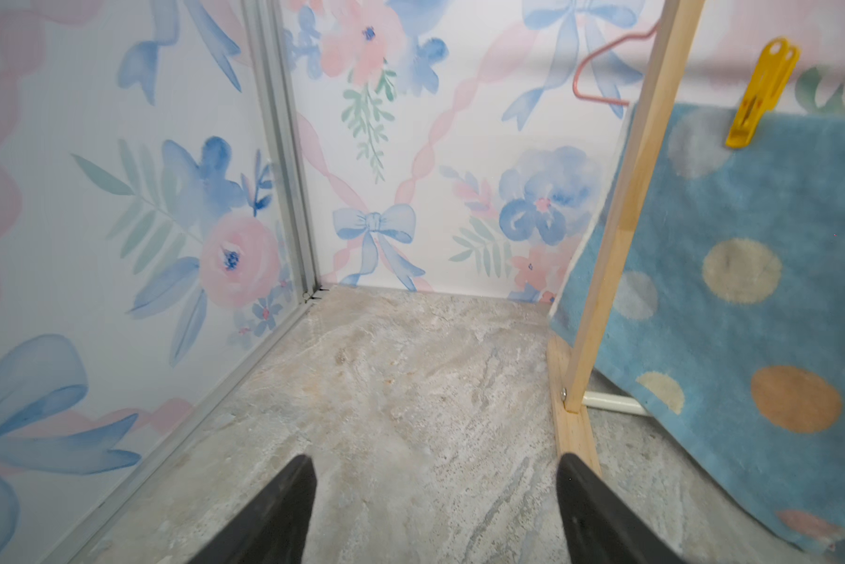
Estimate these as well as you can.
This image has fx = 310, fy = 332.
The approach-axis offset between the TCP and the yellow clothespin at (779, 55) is 169 mm.
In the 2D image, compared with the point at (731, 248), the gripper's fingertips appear lower.
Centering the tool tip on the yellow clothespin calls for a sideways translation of 210 mm to the right.
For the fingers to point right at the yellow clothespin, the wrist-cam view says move up.
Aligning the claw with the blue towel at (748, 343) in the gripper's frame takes 229 mm to the right and 51 mm down.
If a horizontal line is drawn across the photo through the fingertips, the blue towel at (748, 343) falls above it.
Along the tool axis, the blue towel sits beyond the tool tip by 126 mm.
